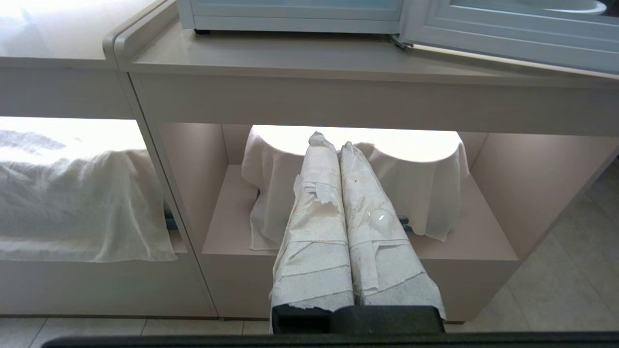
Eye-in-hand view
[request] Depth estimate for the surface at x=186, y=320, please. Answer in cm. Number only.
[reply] 104.5
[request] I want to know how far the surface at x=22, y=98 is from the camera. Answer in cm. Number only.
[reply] 49.0
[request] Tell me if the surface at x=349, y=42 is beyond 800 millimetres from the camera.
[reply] No
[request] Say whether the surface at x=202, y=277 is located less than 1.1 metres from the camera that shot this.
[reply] Yes
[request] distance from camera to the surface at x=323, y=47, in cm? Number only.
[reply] 50.5
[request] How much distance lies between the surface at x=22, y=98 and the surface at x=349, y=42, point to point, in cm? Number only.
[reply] 52.9
